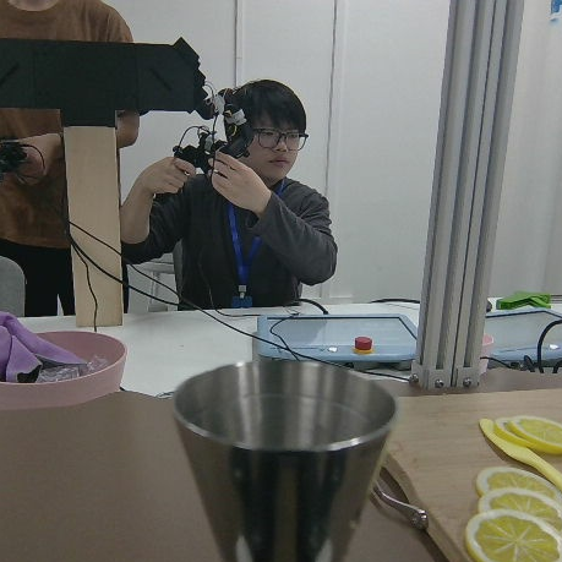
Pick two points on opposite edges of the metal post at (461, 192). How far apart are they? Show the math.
Actual span ≈ 6.8 cm
Edge pixels: (432, 189), (499, 196)
Span in pixels = sqrt((499 - 432)^2 + (196 - 189)^2) = 67 px
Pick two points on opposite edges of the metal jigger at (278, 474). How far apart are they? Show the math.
Actual span ≈ 4.2 cm
Edge pixels: (194, 474), (375, 474)
Span in pixels = 375 - 194 = 181 px
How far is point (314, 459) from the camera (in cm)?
12.1
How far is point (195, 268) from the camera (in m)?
1.48
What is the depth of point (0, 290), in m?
1.24
